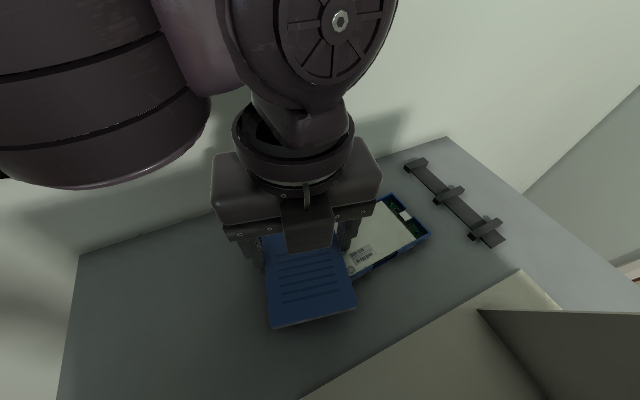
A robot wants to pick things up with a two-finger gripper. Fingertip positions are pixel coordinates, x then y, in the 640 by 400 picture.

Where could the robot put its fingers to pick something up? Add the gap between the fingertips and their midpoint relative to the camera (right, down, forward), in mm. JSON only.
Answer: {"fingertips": [[425, 207], [470, 189]], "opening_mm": 87, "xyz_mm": [189, -3, 347]}

